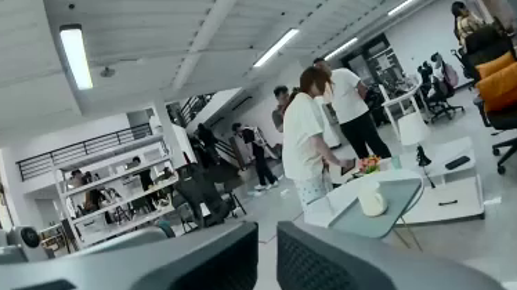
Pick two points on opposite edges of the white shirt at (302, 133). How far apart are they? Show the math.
Real size ≈ 66.3 cm
Edges: (302, 93), (302, 180)
Size in the image = 180 − 93 = 87 px
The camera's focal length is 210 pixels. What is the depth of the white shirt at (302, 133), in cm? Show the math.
Depth = focal length × real size / size in the image = 210 × 66.3 / 87 = 160.0 cm
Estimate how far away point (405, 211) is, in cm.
55.3
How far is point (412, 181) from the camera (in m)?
0.68
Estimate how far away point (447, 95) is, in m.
3.06
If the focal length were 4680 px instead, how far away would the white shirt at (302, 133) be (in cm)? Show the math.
Depth = focal length × real size / size in the image = 4680 × 66.3 / 87 = 3566.5 cm
